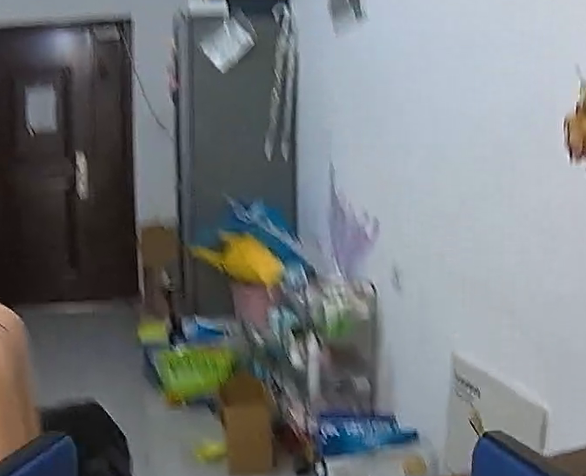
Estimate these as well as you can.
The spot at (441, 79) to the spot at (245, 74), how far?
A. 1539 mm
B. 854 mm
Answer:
A. 1539 mm
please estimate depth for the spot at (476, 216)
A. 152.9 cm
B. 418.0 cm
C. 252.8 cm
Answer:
A. 152.9 cm
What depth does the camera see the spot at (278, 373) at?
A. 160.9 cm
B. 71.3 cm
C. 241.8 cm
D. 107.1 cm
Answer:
C. 241.8 cm
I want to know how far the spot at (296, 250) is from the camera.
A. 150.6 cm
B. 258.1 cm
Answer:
B. 258.1 cm
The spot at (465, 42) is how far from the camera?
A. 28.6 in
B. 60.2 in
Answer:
B. 60.2 in
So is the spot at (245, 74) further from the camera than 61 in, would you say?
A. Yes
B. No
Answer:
A. Yes
